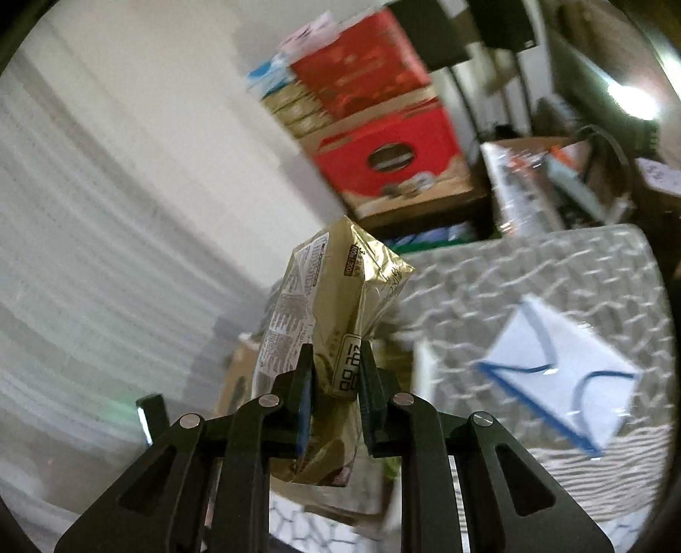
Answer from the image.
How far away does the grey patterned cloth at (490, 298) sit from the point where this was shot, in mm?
Roughly 243 mm.
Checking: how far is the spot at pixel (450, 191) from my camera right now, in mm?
Roughly 577 mm.
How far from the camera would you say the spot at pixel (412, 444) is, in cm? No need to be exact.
Roughly 6 cm.
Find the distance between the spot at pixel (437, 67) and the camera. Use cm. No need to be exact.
Roughly 45 cm.
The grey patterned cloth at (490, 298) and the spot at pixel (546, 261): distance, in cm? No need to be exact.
Roughly 8 cm.
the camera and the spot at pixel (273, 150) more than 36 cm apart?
Yes.
